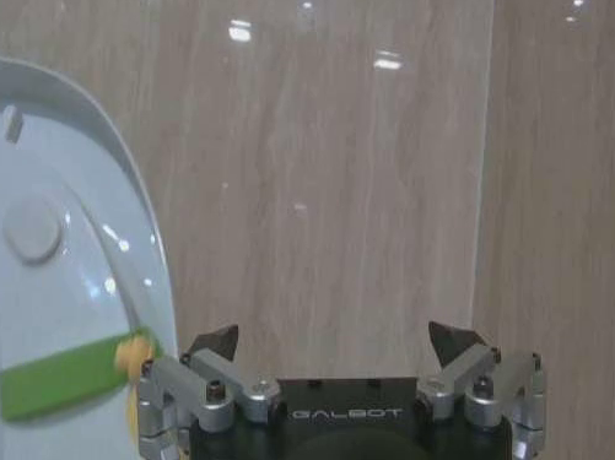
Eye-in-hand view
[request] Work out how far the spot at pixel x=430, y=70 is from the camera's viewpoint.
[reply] 55.2 cm.
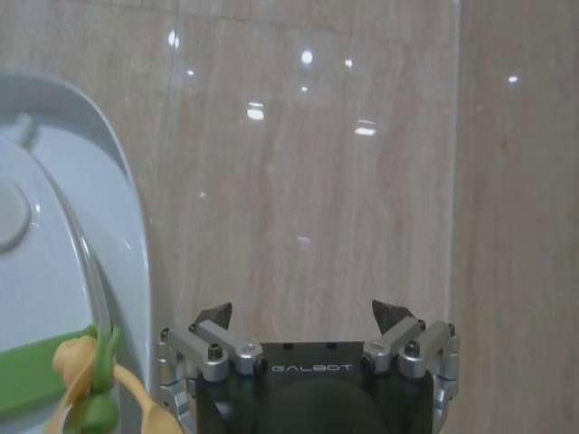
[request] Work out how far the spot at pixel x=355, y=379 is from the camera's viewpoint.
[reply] 12.1 cm.
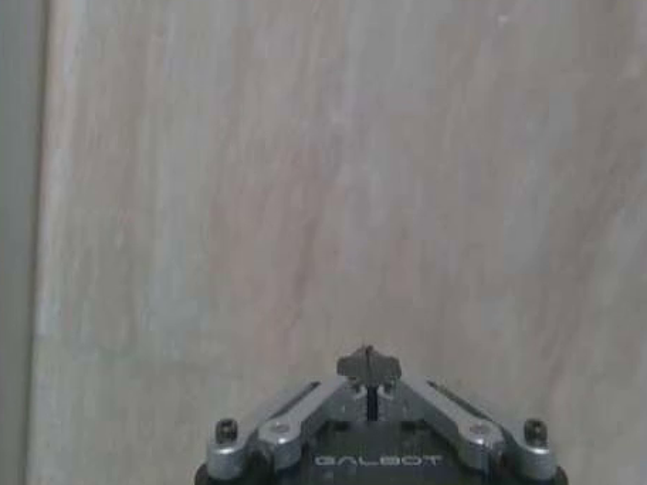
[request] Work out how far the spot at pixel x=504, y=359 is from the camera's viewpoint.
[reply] 29.4 cm.
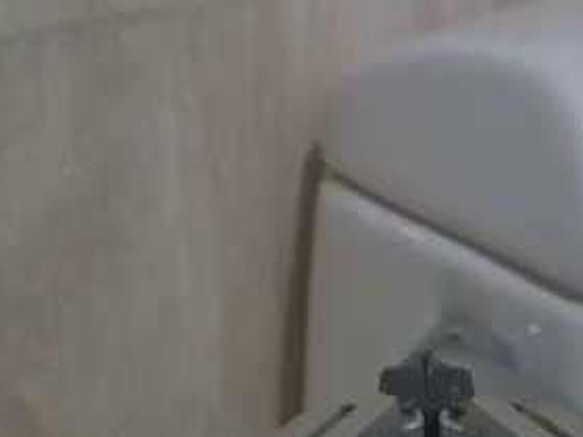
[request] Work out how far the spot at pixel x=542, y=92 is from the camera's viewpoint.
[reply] 23.8 cm.
